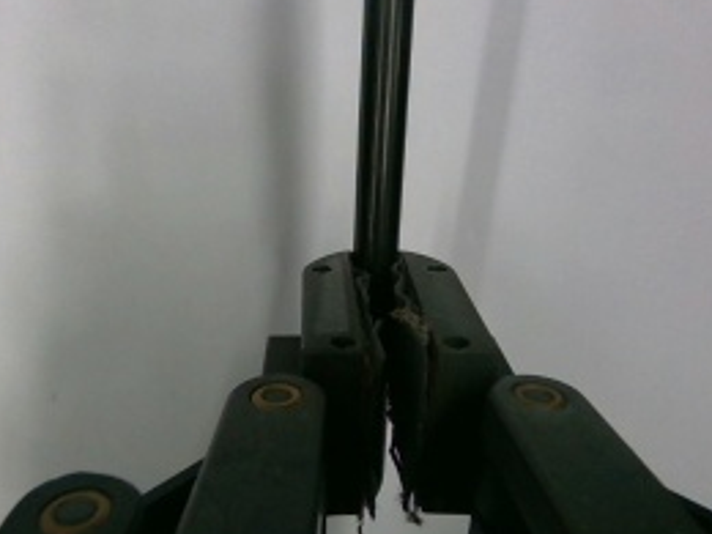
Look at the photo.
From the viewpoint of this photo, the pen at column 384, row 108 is 4 inches away.
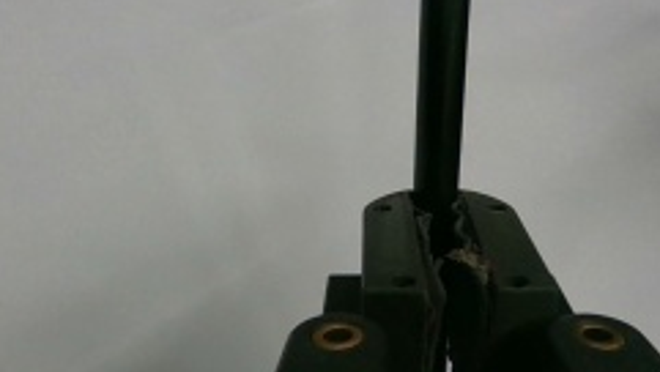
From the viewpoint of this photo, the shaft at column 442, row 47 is 4 inches away.
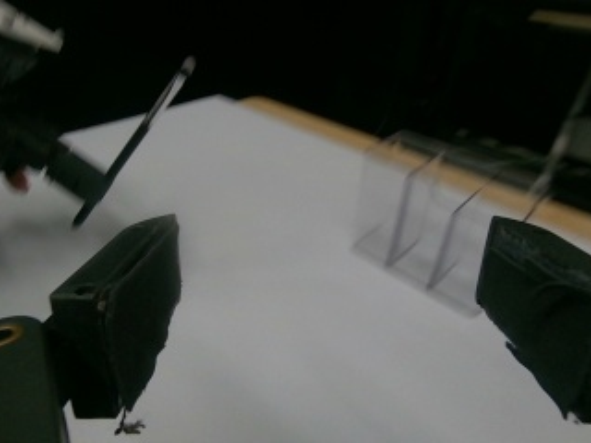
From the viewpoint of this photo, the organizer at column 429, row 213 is 12 inches away.
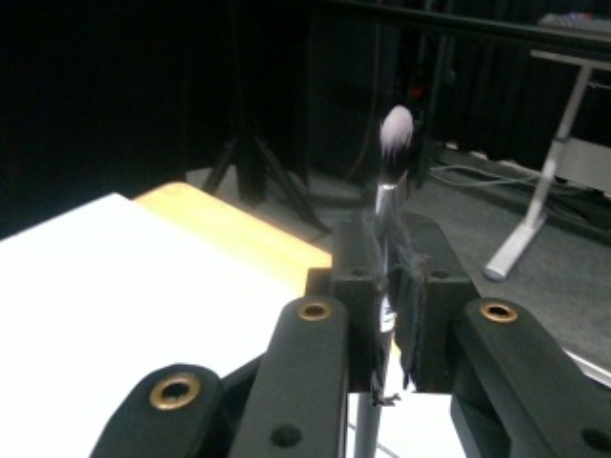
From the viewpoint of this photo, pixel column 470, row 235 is 61 inches away.
